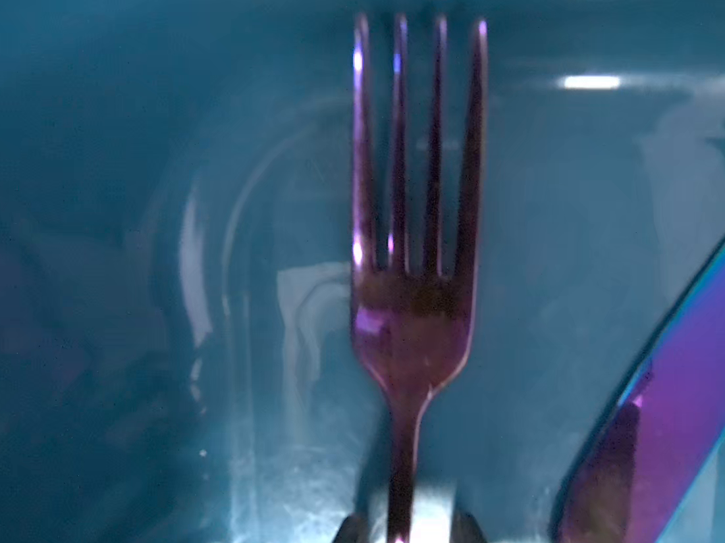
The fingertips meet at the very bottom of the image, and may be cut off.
Starting from the current fingertip position, how should the arm move in the gripper frame to reach the purple-blue knife located at 710,372? Roughly is fine. Don't use digits.
Right by six centimetres, up by four centimetres, forward by zero centimetres.
Horizontal and vertical move so the jaws point at the fork located at 411,316? Roughly is fine. Don't use digits.
Right by zero centimetres, up by five centimetres.
